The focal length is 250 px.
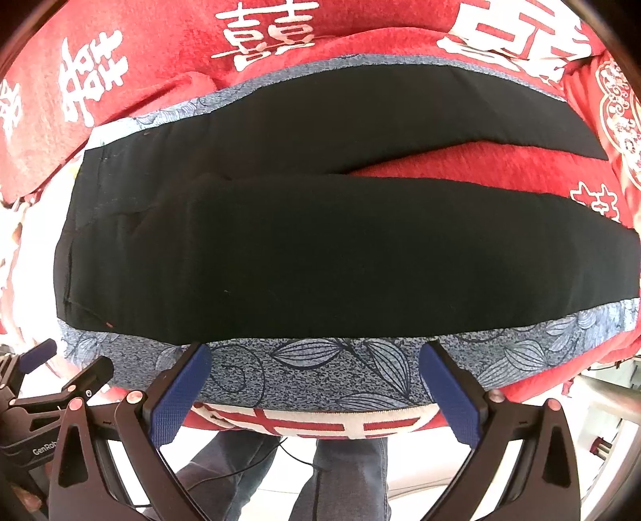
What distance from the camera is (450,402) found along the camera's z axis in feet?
0.245

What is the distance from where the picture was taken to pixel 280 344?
150 mm

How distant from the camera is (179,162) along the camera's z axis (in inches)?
8.22

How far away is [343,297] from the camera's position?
141 mm

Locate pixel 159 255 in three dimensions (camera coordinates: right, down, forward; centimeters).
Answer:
(-11.9, -1.3, 16.1)

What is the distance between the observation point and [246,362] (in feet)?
0.520

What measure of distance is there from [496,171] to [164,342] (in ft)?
1.034

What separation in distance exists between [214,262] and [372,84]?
0.217 m

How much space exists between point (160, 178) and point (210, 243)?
0.464 ft

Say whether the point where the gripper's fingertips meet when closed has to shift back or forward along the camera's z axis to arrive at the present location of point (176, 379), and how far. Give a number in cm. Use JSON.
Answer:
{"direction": "back", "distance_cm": 4.9}

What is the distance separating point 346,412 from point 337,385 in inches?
1.04

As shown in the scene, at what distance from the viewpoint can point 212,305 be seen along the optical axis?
15.5 cm

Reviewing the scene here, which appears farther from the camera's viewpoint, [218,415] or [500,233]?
[218,415]

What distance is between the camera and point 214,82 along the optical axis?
0.263m

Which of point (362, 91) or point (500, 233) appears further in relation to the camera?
point (362, 91)

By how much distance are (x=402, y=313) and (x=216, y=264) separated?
11.7cm

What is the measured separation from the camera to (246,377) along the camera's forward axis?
0.522ft

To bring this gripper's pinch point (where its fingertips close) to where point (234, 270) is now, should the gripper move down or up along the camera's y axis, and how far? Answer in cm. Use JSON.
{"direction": "up", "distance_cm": 3.8}

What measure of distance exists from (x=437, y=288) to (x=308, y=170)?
13.1cm

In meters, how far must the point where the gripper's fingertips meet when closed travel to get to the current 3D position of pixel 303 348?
0.023

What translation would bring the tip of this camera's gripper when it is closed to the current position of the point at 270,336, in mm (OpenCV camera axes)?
(-30, 4, 23)

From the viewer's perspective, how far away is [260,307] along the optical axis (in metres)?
0.150

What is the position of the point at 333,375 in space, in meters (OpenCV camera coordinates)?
(0.012, 0.065, 0.146)

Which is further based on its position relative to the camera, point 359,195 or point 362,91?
point 362,91

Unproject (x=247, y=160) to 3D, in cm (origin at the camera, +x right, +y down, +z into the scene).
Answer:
(-6.0, -10.0, 19.8)
